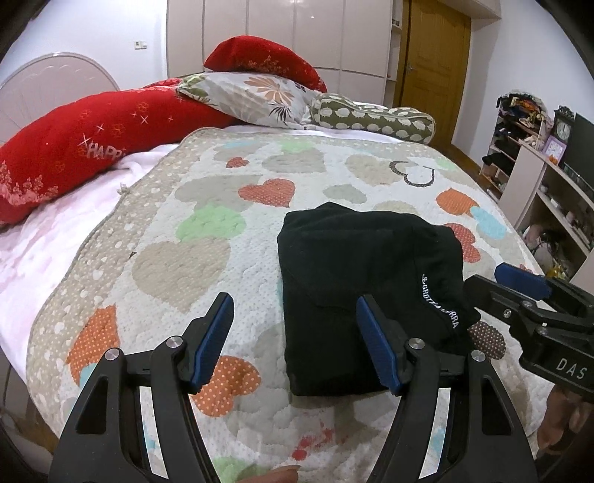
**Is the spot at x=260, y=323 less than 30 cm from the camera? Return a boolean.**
true

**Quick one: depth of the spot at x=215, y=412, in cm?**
12.9

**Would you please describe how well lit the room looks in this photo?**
The room is brightly and fairly evenly lit.

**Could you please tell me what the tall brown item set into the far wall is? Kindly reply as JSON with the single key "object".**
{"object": "door"}

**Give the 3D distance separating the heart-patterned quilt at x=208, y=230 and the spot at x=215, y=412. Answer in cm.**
21.6

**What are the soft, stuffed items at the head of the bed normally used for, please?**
Resting the head

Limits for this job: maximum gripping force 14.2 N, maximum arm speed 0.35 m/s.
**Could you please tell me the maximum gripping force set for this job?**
The maximum gripping force for this job is 14.2 N.

